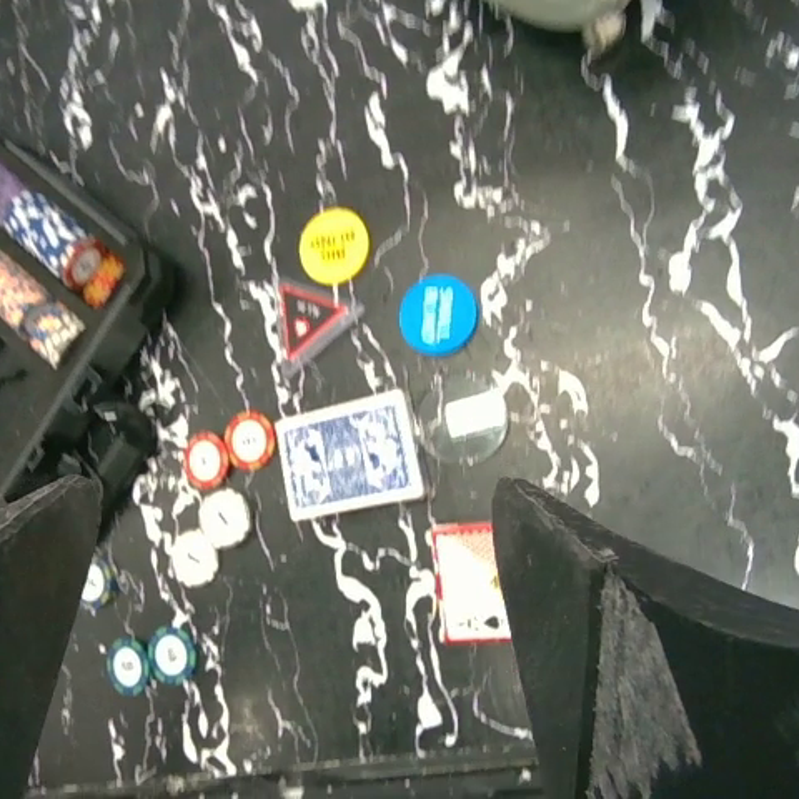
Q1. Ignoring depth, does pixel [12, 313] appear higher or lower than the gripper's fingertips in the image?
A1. higher

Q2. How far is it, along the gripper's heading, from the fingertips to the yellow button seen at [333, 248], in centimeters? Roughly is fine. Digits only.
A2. 32

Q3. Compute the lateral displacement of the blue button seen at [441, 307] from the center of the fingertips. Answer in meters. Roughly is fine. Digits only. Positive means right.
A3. 0.08

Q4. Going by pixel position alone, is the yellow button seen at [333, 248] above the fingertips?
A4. yes

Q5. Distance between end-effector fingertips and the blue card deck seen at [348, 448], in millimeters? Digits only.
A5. 310

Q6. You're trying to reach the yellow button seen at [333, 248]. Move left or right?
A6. right

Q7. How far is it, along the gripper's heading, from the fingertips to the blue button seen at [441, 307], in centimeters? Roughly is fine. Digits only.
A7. 26

